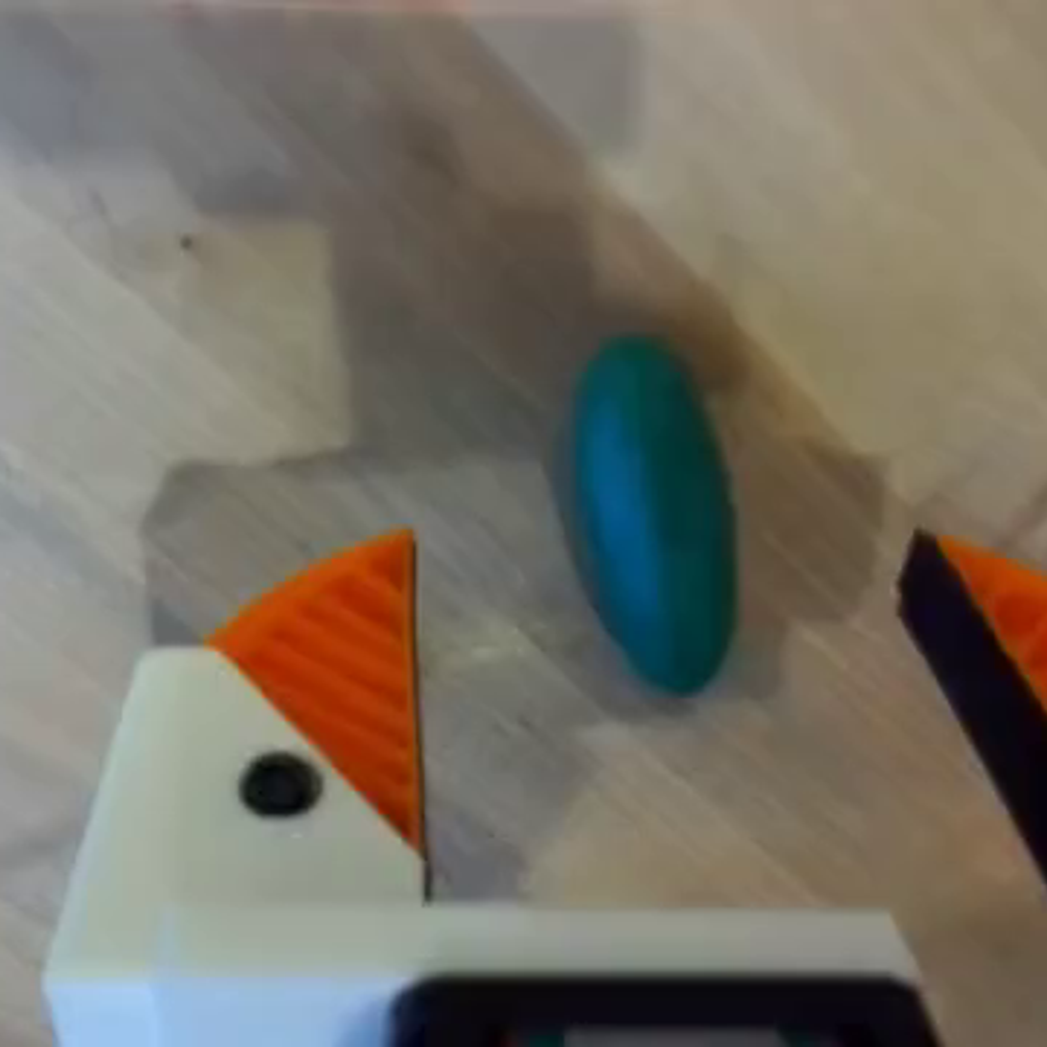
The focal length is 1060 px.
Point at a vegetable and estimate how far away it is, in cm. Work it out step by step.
Pixel: (650, 510)
Edge pixels: (596, 354), (706, 682)
Apparent size = √((706 - 596)² + (682 - 354)²) = 346 px
True size ≈ 8.3 cm
Depth = focal length × true size / apparent size = 1060 × 8.3 / 346 = 25.4 cm
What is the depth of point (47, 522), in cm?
24.1
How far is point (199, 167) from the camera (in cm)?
22.6
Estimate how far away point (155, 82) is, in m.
0.22
